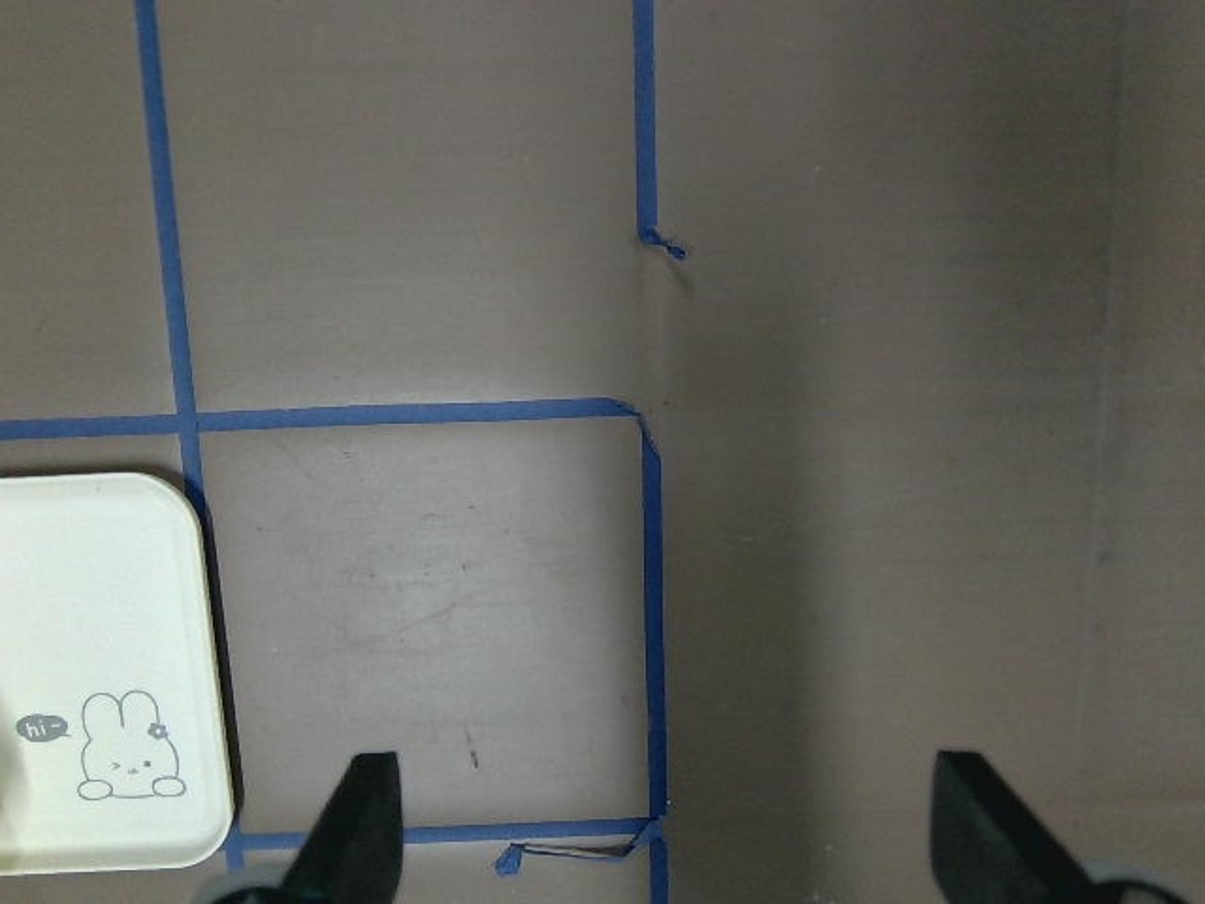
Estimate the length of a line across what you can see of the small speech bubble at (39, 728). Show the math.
Actual size ≈ 2.8 cm
Edges: (17, 728), (68, 728)
Size in the image = 68 - 17 = 51 px
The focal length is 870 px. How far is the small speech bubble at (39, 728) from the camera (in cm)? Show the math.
Depth = focal length · actual size / size in the image = 870 · 2.8 / 51 = 47.8 cm
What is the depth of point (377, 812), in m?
0.13
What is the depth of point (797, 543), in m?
0.47
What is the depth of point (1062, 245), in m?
0.45
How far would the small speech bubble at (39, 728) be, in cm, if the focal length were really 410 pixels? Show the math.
Depth = focal length · actual size / size in the image = 410 · 2.8 / 51 = 22.5 cm
